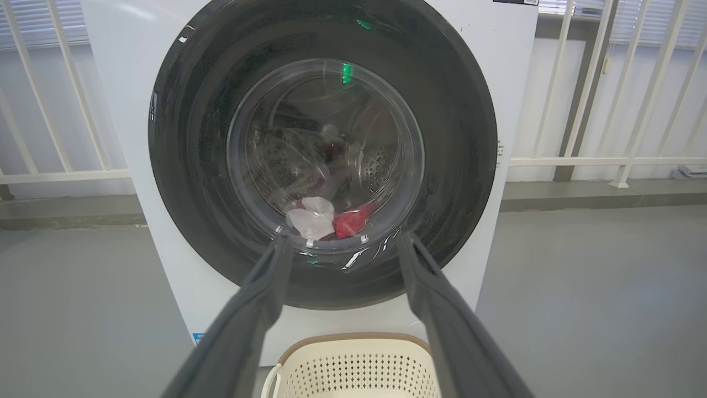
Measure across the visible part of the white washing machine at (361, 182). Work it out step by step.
Real size ≈ 55.8 cm
Opposite edges: (133, 182), (504, 182)
Size in pixels = 504 − 133 = 371 px
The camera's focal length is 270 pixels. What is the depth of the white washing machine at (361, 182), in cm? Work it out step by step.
Distance from the camera = focal length × real size / size in pixels = 270 × 55.8 / 371 = 40.6 cm
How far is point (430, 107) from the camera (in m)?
0.35
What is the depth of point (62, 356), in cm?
57.2
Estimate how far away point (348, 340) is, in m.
0.49
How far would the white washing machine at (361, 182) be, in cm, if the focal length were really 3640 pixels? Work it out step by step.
Distance from the camera = focal length × real size / size in pixels = 3640 × 55.8 / 371 = 547.5 cm
